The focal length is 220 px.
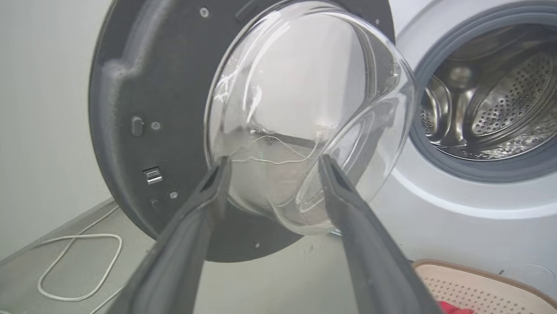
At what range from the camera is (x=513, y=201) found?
0.455m

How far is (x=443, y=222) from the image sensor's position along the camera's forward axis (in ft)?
1.741

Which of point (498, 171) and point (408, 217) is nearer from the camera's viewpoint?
point (498, 171)

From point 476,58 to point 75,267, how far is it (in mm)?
1450

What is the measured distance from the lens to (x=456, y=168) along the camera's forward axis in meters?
0.485

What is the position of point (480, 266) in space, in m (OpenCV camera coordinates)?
(0.505, 0.274, 0.537)

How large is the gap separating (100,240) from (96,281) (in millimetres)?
188

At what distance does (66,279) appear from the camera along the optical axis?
2.225 feet

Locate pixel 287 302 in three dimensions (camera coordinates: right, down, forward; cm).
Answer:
(2.2, 36.8, 57.2)

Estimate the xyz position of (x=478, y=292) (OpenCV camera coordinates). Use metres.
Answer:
(0.442, 0.299, 0.473)

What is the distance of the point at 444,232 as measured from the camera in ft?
1.776

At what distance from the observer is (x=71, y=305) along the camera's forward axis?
2.002ft

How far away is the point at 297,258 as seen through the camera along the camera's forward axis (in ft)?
2.236

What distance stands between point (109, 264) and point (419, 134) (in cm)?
96.9

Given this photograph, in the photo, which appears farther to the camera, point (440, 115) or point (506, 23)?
point (440, 115)

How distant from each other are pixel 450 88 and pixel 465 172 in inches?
15.55

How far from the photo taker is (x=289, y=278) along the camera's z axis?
0.627 meters

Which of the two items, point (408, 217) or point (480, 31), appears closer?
point (480, 31)

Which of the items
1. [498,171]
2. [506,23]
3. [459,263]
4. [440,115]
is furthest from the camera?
[440,115]

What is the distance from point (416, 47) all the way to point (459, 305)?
0.578 metres

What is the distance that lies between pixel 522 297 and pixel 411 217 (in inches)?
10.06

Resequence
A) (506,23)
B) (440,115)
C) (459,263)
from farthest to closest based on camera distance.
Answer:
(440,115), (459,263), (506,23)

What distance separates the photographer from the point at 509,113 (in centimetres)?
64.4
